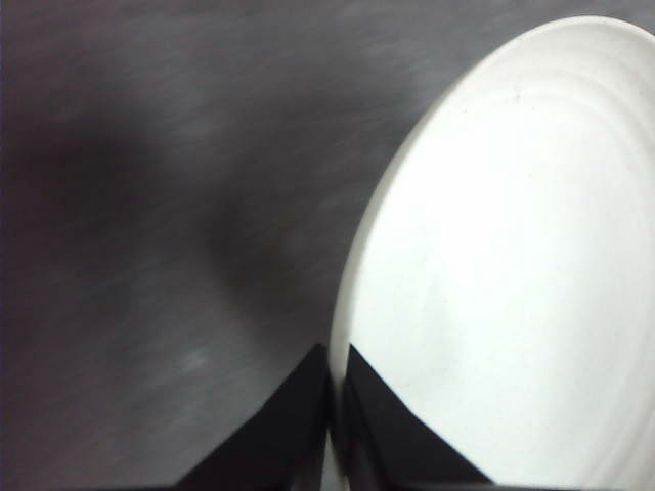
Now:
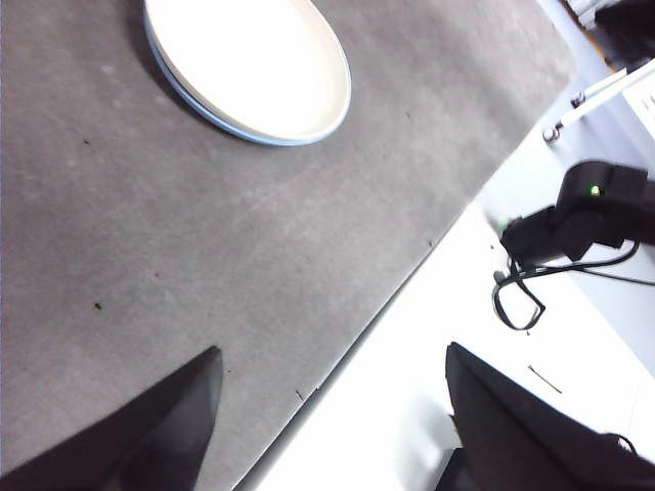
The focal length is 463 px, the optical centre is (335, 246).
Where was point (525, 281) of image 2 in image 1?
out of view
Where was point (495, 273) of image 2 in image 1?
out of view
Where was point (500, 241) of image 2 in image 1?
out of view
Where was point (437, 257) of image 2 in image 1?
out of view
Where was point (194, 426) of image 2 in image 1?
on the gripper
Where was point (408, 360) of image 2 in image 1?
out of view
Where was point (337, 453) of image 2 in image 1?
out of view
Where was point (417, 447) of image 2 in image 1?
out of view
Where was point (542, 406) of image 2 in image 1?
on the gripper
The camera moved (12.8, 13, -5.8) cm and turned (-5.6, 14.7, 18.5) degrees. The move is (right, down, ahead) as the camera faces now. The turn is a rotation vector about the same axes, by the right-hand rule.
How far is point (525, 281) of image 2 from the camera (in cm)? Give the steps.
In image 1: out of view, so can't triangulate
Depth by eye: about 56.1 cm
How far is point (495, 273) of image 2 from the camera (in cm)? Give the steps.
In image 1: out of view, so can't triangulate
Depth by eye: about 53.4 cm
